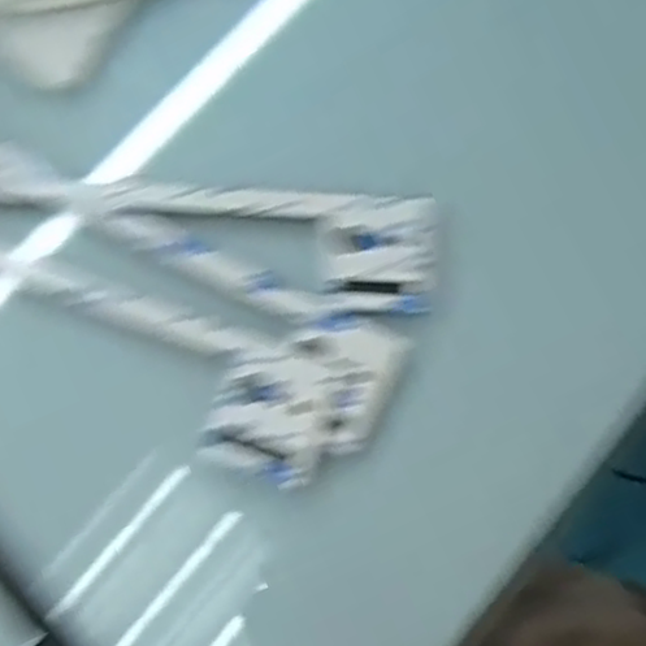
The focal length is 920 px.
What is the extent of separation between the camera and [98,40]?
361 millimetres

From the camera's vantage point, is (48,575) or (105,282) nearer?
(48,575)

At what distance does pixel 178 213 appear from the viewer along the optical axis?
1.111ft

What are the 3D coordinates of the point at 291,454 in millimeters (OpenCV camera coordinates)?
(-11, 44, 312)

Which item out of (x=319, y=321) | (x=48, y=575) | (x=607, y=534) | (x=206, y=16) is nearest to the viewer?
(x=48, y=575)

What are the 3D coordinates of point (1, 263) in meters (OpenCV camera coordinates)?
(-0.120, -0.022, 0.332)

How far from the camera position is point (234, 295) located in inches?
12.98

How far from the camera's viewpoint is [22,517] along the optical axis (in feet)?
0.99

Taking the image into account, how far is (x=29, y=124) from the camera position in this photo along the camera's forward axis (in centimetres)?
34.8

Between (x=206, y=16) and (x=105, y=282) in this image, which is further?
(x=206, y=16)

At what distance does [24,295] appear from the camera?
0.33 m

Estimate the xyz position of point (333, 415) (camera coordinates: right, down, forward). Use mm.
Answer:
(3, 32, 318)

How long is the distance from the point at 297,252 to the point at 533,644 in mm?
228

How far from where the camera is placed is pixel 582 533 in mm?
738

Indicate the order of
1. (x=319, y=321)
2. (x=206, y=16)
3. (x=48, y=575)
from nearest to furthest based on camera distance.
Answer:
(x=48, y=575)
(x=319, y=321)
(x=206, y=16)

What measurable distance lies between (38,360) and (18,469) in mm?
39

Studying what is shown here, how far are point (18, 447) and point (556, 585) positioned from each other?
284 mm

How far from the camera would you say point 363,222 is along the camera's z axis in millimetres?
341

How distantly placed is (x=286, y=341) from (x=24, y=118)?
0.450 ft

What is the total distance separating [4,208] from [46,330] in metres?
0.05

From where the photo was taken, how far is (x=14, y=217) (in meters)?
0.34

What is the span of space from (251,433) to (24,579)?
0.09 metres
